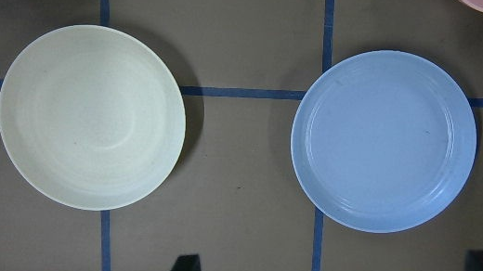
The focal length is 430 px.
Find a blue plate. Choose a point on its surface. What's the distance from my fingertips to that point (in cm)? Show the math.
Where the fingertips would meet: at (330, 262), depth ≈ 16.0 cm
Blue plate: at (384, 143), depth ≈ 48.9 cm
Ahead = object depth − fingertip depth = 48.9 − 16.0 = 32.9 cm
Right of the fingertips ≈ 8.5 cm
Down from the fingertips ≈ -1.6 cm
Distance = √(ahead² + right² + down²) = √(32.9² + 8.5² + (-1.6)²) = 34.0 cm
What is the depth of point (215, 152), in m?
0.49
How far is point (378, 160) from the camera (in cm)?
49.1
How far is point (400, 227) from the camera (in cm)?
48.3
